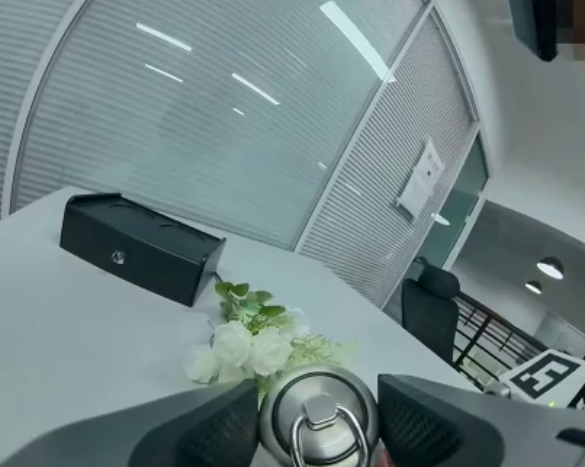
distance camera the point at (x=367, y=313) Answer: 618 millimetres
Estimate depth: the point at (x=443, y=176). Answer: 1468 millimetres
How much distance separates the camera from the point at (x=212, y=94)? Answer: 664 millimetres
